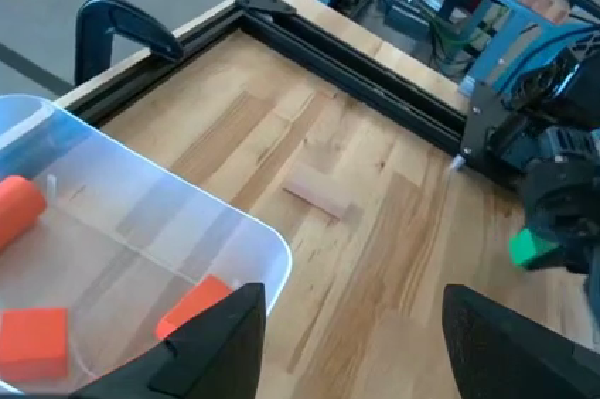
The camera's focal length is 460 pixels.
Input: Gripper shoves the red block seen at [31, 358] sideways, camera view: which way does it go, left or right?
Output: Left
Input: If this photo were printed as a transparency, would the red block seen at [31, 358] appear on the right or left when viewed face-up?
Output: Left
